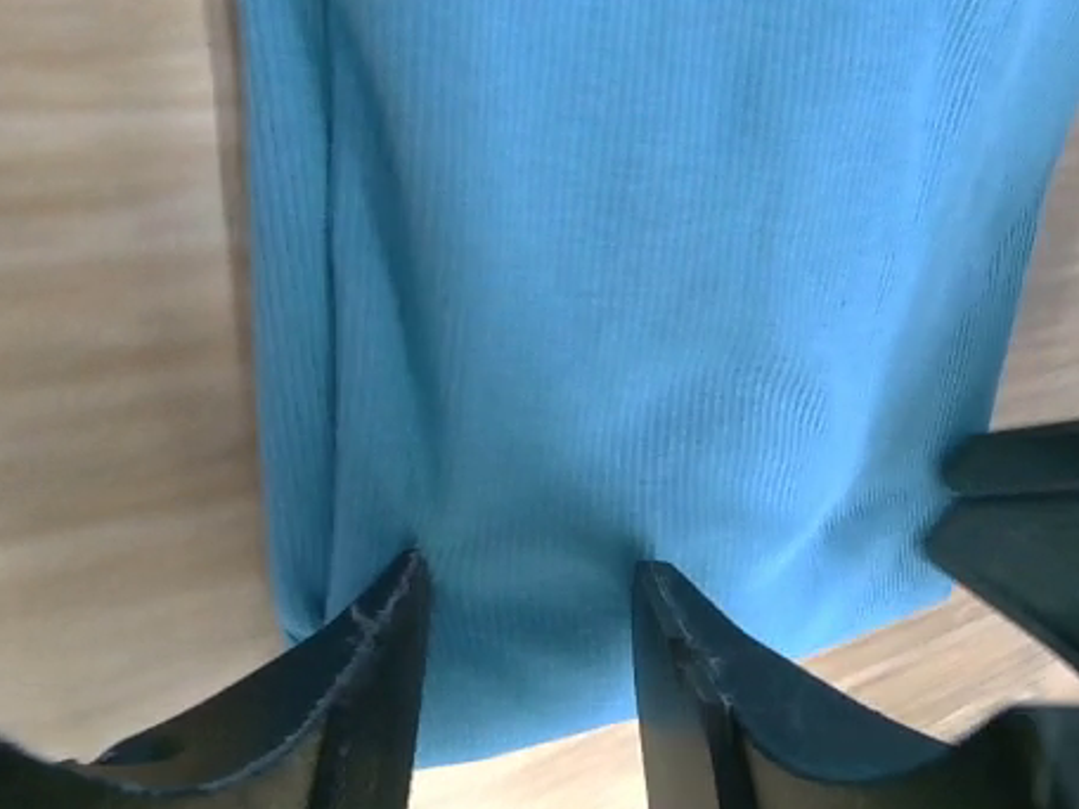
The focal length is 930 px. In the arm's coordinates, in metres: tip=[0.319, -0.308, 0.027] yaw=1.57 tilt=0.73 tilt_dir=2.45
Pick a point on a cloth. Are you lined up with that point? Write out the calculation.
Cloth: pixel (644, 188)
Spot straight below the gripper: (521, 566)
Gap right in the picture ≈ 0.021 m
Gap up in the picture ≈ 0.060 m
Picture right, in the arm's axes = (cos(yaw), sin(yaw)) = (cos(1.57), sin(1.57)) = (0.001, 1.000)
Picture up, in the arm's axes = (-sin(yaw), cos(yaw)) = (-1.000, 0.001)
Move = gap right * picture right + gap up * picture up = 0.021 * (0.001, 1.000) + 0.060 * (-1.000, 0.001) = (-0.060, 0.021) m
New position = tip + move = (0.319, -0.308) + (-0.060, 0.021) = (0.259, -0.287) m
Distance to move = sqrt((-0.060)^2 + 0.021^2) = 0.064 m
Lined up (within 0.02 m)? 0.064 >= 0.02, so no
